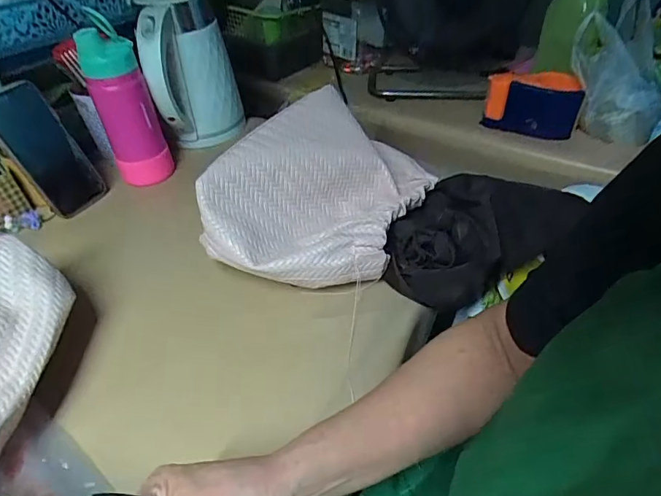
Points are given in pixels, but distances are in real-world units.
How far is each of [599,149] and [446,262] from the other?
46.3cm

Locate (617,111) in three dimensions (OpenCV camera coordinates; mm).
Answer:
(467, -221, 748)

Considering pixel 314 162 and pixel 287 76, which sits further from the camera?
pixel 287 76

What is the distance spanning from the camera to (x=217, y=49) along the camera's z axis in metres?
0.722

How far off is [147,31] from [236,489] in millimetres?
572

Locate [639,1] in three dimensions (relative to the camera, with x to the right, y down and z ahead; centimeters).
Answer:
(47.8, -38.0, 71.3)

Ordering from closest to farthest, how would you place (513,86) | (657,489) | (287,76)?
(657,489) → (513,86) → (287,76)

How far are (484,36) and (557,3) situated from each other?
0.152 metres

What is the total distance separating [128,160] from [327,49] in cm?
54.9

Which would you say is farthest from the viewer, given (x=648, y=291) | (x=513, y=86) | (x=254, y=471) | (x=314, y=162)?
(x=513, y=86)

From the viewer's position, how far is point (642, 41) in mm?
751

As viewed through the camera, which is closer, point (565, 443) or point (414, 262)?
point (565, 443)

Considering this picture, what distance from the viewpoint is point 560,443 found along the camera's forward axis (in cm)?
21.7

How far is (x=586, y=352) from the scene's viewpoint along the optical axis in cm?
24.0

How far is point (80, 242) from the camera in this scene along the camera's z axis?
2.051 feet

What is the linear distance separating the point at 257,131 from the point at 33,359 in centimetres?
31.4

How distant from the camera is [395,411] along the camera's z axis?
32.5 cm

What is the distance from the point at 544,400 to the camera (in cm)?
24.4

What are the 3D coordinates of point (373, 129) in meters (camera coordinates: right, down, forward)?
(0.081, -0.219, 0.861)

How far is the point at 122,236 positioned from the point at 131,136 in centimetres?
13.9

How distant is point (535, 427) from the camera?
238 mm

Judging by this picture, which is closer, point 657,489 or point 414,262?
point 657,489

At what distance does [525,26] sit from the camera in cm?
98.6
